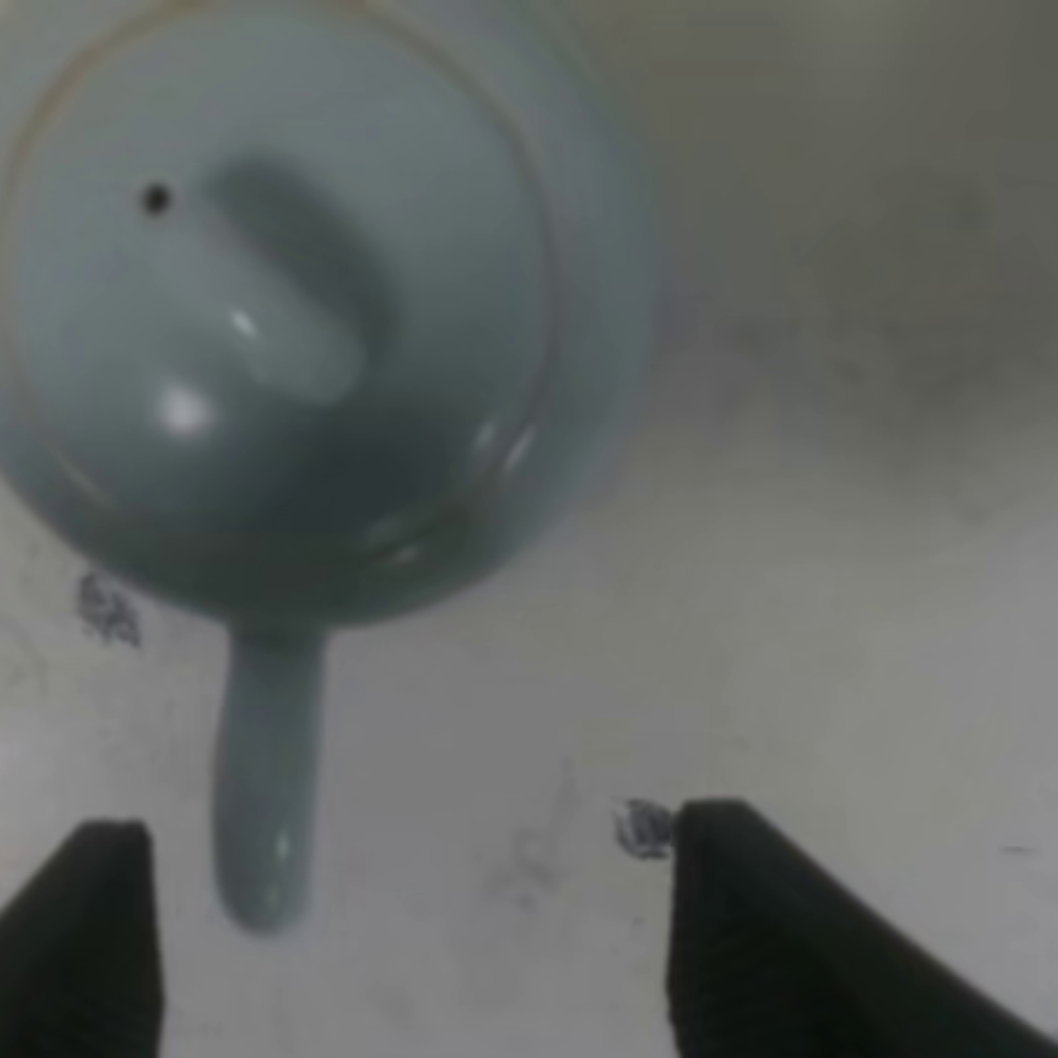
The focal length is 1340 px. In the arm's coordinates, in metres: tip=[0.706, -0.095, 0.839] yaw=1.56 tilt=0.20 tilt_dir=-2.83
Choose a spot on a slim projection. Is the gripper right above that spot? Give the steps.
Slim projection: pixel (265, 774)
Where the gripper would land: (391, 631)
Gap right in the picture: about -0.018 m
Gap up in the picture: about -0.023 m
Picture right, in the arm's axes = (cos(yaw), sin(yaw)) = (cos(1.56), sin(1.56)) = (0.011, 1.000)
Picture up, in the arm's axes = (-sin(yaw), cos(yaw)) = (-1.000, 0.011)
Move = gap right * picture right + gap up * picture up = -0.018 * (0.011, 1.000) + (-0.023) * (-1.000, 0.011) = (0.023, -0.018) m
New position = tip + move = (0.706, -0.095) + (0.023, -0.018) = (0.729, -0.113) m
Length of the move = sqrt(0.023^2 + (-0.018)^2) = 0.029 m
Lined up (within 0.02 m)? 0.029 >= 0.02, so no
